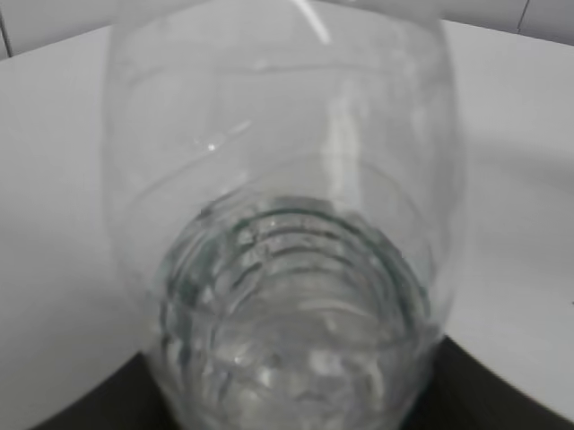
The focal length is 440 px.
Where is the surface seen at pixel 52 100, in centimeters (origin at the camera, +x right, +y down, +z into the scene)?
(-15.9, -6.8, 30.3)

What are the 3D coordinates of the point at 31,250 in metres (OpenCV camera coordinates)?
(-0.111, 0.022, 0.194)

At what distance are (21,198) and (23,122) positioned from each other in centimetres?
8.2

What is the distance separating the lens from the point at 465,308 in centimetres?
18.5

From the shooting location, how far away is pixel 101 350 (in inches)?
6.25

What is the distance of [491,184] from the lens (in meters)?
0.26

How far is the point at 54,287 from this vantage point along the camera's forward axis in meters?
0.18

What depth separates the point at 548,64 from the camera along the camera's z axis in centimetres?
42.8

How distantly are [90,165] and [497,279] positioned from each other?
0.22 m

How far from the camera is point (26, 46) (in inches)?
15.43

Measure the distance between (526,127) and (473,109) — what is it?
1.50 inches

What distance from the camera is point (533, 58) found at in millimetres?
437

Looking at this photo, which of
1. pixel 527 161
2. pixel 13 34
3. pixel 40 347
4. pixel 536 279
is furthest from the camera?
pixel 13 34

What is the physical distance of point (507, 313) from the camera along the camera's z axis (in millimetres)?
185

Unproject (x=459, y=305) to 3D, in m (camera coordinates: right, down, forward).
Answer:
(0.072, 0.044, 0.186)

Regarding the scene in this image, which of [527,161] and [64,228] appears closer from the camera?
[64,228]

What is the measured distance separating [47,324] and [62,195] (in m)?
0.08

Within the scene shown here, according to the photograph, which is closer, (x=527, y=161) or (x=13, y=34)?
(x=527, y=161)

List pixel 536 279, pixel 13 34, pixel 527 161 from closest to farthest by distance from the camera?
1. pixel 536 279
2. pixel 527 161
3. pixel 13 34

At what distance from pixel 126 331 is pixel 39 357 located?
0.094ft

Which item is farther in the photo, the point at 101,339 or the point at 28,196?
the point at 28,196

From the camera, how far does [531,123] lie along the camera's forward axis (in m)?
0.33

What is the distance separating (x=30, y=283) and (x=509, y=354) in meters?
0.19
